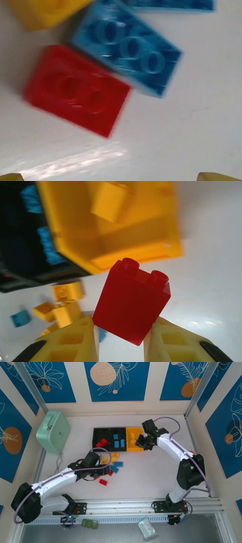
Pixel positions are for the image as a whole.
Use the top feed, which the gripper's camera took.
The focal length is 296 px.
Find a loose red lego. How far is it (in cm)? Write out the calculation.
Pixel: (78, 90)
Edges: (63, 118), (90, 62)
Span in pixels = sqrt((90 - 63)**2 + (118 - 62)**2) = 62 px
Actual span ~ 3.1 cm
Distance = focal length * actual span / span in pixels = 296 * 3.1 / 62 = 14.8 cm
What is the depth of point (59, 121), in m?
0.17
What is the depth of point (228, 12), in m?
0.23
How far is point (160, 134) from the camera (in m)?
0.20
